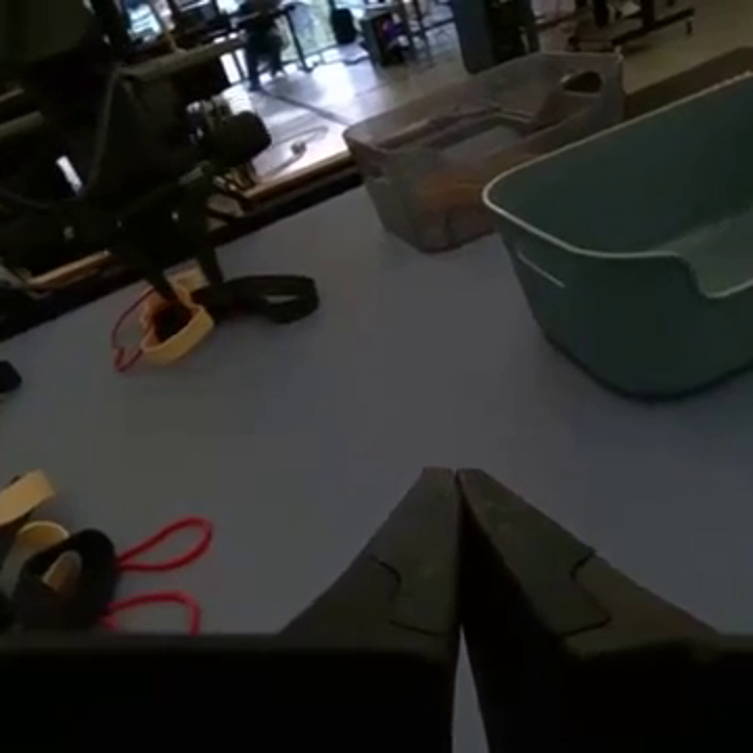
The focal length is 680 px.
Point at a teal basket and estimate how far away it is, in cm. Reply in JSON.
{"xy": [745, 216], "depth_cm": 39.8}
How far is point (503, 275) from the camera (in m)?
0.44
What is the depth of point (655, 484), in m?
0.26
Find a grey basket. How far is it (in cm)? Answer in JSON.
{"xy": [427, 178], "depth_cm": 48.3}
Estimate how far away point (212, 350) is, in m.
0.48
